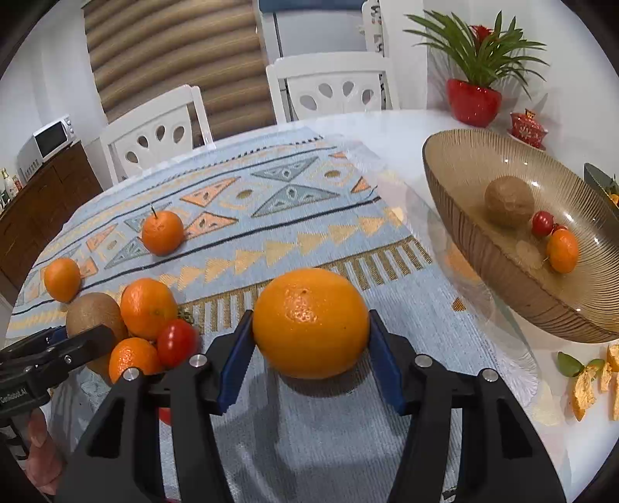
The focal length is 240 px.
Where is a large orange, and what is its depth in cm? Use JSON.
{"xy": [311, 309], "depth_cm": 9.7}
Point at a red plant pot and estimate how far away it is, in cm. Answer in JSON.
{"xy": [474, 101], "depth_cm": 37.8}
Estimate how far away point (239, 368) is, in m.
0.085
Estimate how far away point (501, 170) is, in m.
0.205
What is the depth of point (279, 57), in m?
0.775
